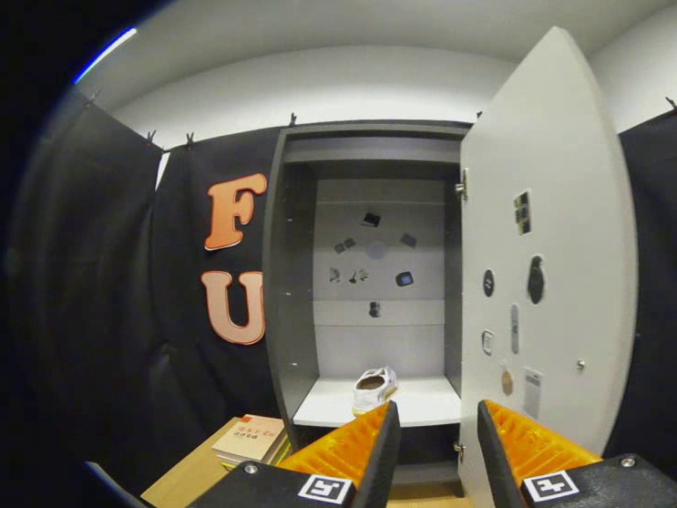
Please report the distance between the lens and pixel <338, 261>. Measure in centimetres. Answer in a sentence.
The distance between the lens and pixel <338, 261> is 76.0 centimetres.
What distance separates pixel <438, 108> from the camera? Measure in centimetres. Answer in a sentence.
Pixel <438, 108> appears at a camera distance of 120.2 centimetres.
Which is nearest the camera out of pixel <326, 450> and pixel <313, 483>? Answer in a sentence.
For pixel <326, 450> versus pixel <313, 483>, closer to the camera is pixel <313, 483>.
